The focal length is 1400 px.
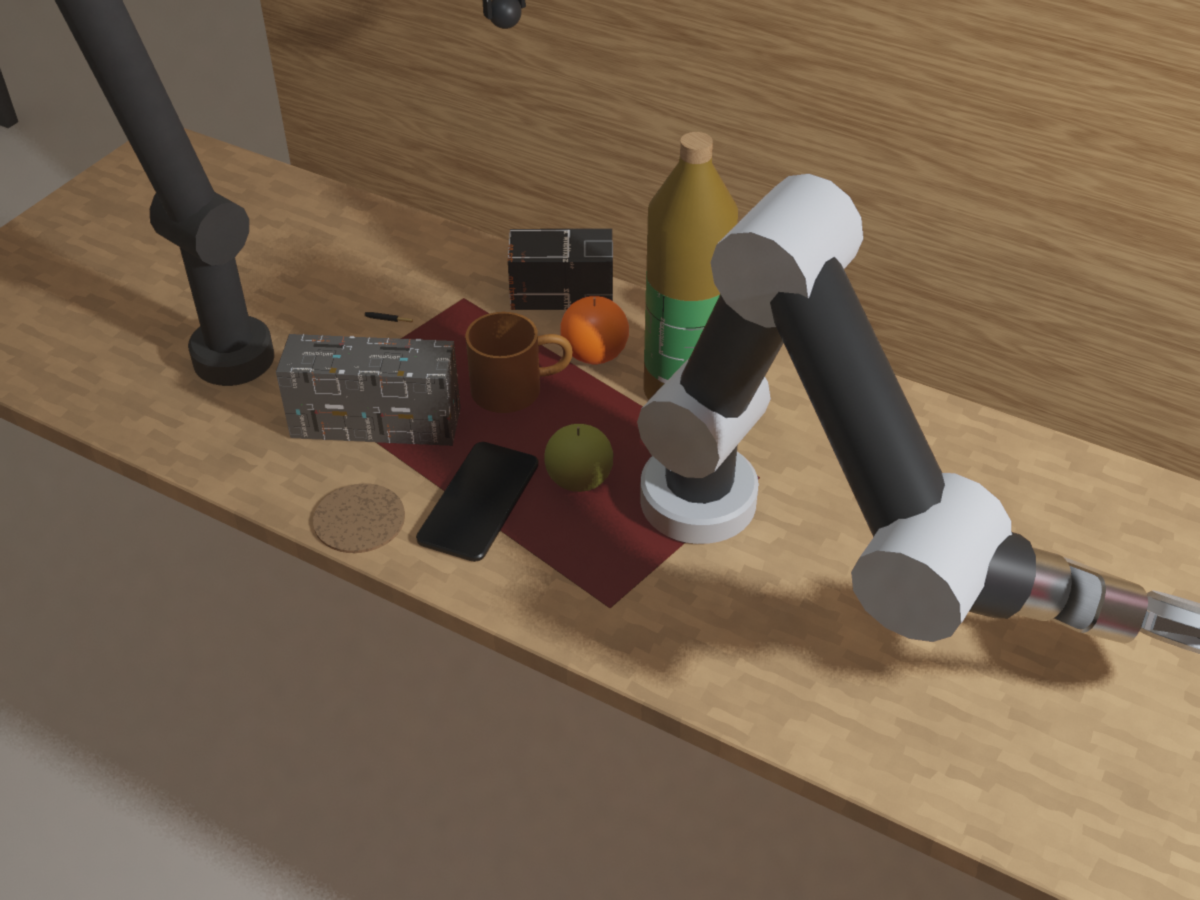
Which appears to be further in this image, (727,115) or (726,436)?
(727,115)

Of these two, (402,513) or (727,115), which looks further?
(727,115)

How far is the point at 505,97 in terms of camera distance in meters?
1.904

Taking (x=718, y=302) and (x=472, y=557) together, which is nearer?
(x=718, y=302)

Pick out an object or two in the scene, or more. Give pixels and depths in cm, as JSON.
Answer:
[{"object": "box", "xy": [559, 267], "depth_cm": 157.6}, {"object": "coaster", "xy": [359, 518], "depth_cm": 138.3}]

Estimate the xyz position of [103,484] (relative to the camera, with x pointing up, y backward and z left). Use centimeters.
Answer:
(-6.0, -242.5, 86.2)

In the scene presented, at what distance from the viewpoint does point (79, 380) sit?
153.6 centimetres

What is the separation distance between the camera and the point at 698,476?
4.257 ft

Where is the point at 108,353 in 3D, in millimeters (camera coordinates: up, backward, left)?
(108, -1568, 552)

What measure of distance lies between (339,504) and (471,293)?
35.9 cm

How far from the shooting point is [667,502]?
135.3 centimetres

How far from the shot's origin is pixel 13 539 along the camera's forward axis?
2.335 metres

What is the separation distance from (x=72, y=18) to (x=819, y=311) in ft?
2.244

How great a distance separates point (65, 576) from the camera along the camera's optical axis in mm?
2277

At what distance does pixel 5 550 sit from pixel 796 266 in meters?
1.712

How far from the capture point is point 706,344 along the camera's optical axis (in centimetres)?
121.6

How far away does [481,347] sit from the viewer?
4.957 ft

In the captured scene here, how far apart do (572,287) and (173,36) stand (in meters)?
2.372
